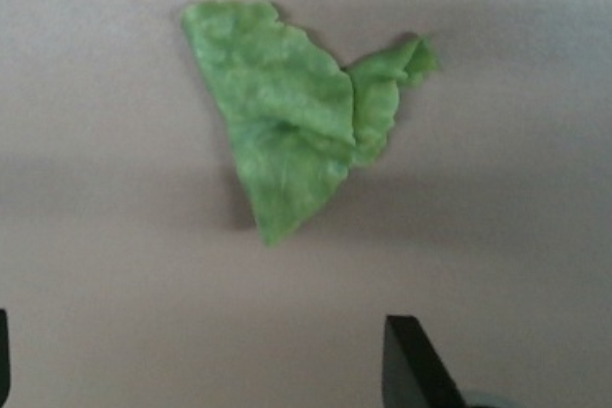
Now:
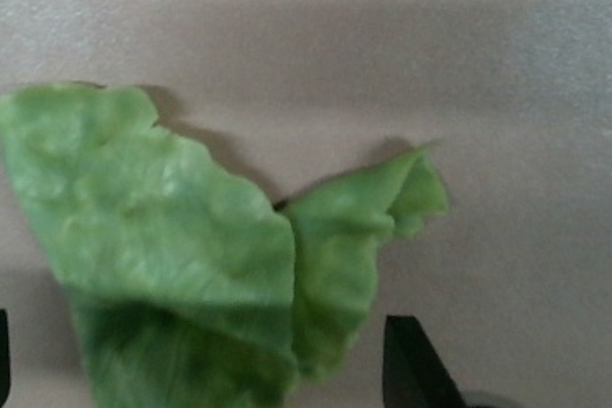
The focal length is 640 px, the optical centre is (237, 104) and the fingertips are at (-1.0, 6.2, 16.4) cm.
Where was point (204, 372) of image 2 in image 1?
[306, 152]
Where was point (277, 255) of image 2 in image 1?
[343, 92]
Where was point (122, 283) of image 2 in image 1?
[260, 106]
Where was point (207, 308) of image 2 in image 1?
[306, 117]
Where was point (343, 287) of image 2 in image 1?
[379, 106]
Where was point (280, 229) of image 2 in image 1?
[344, 79]
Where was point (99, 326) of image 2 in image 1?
[245, 133]
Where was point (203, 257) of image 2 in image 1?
[304, 90]
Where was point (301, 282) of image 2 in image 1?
[357, 105]
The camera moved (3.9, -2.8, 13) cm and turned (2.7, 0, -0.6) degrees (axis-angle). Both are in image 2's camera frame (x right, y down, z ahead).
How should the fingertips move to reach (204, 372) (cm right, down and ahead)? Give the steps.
Same point in image 1: (306, 152)
Lens distortion: small
With the camera's turn undone = (306, 152) rotated by (-2.7, 0, 0.6) degrees = (306, 183)
Disparity in y = 183 - 372 = -189 px
Pixels from centre = 183 - 104 = 79 px
Depth = (focal length * move down - pixels from centre * move ahead) / disparity = (640 * (-2.8) - 79 * 13) / (-189) = (-1792 - 1027) / (-189) = -2819 / (-189) = 14.9 cm
Right of the camera = (x - centre x) * depth / focal length = (204 - 237) * 14.9 / 640 = -0.8 cm
Down from the camera = (y - centre y) * depth / focal length = (372 - 104) * 14.9 / 640 = 6.2 cm
From the fingertips = (right, down, depth) - fingertips = (-0.8, 6.2, 14.9) - (-1.0, 6.2, 16.4) = (0.2, 0.0, -1.5) cm
Between the fingers? yes
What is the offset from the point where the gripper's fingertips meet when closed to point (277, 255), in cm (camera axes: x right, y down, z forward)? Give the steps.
Same point in image 1: (343, 92)
Lens distortion: small
With the camera's turn undone = (343, 92) rotated by (-2.7, 0, 0.6) degrees = (343, 123)
Disparity in y = 123 - 255 = -132 px
Pixels from centre = 123 - 104 = 19 px
Depth = (focal length * move down - pixels from centre * move ahead) / disparity = (640 * (-2.8) - 19 * 13) / (-132) = (-1792 - 247) / (-132) = -2039 / (-132) = 15.4 cm
Right of the camera = (x - centre x) * depth / focal length = (277 - 237) * 15.4 / 640 = 1.0 cm
Down from the camera = (y - centre y) * depth / focal length = (255 - 104) * 15.4 / 640 = 3.6 cm
From the fingertips = (right, down, depth) - fingertips = (1.0, 3.6, 15.4) - (-1.0, 6.2, 16.4) = (2.0, -2.6, -1.0) cm
Between the fingers? no
